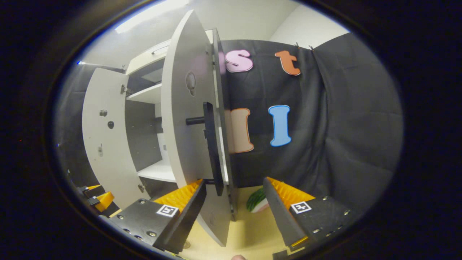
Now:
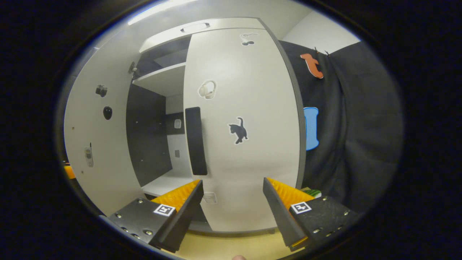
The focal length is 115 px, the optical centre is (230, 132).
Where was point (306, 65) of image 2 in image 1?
[280, 63]
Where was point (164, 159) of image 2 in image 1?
[155, 151]
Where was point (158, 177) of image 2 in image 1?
[150, 165]
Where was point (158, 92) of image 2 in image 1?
[147, 102]
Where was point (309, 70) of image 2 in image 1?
[283, 67]
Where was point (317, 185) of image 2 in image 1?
[293, 181]
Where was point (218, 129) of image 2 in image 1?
[169, 132]
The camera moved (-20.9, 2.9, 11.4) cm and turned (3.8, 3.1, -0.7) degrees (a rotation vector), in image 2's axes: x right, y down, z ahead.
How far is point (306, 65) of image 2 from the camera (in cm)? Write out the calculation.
In image 1: (280, 63)
Lens distortion: too large to triangulate
Depth by eye ≈ 53.0 cm
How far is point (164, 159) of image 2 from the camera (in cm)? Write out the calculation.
In image 1: (155, 151)
Lens distortion: too large to triangulate
Depth by eye ≈ 45.9 cm
